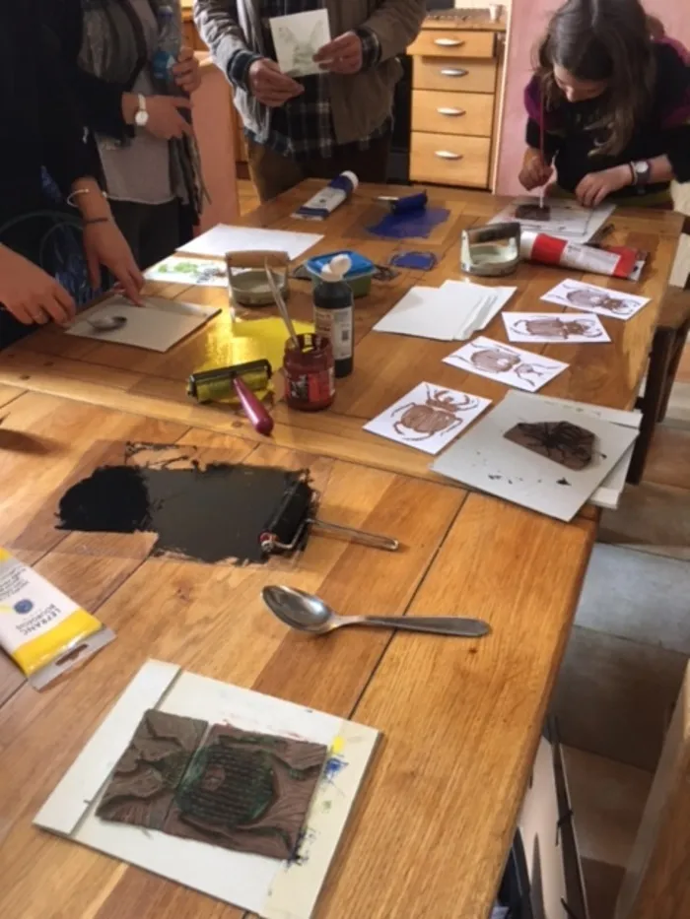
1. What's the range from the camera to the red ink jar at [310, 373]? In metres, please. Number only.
1.522
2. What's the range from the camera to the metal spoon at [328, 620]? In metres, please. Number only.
1.226
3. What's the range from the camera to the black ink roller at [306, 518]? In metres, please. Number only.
1.347
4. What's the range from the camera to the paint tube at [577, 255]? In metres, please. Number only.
1.941
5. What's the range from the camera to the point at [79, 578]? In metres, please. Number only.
1.283
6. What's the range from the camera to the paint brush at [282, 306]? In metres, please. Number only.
1.526
